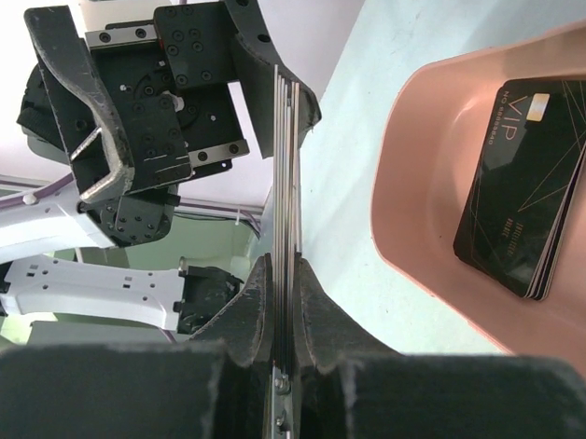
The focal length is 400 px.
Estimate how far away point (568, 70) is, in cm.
14.8
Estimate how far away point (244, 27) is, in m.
0.22
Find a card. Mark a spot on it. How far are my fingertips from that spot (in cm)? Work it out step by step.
Where the fingertips would meet: pixel (284, 261), depth ~ 14.9 cm
Card: pixel (545, 112), depth ~ 16.0 cm
Ahead = object depth - fingertip depth = 16.0 - 14.9 = 1.1 cm
Right of the fingertips ~ 10.5 cm
Down from the fingertips ~ -5.8 cm
Distance = sqrt(ahead**2 + right**2 + down**2) = sqrt(1.1**2 + 10.5**2 + (-5.8)**2) = 12.0 cm
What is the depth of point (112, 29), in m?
0.22
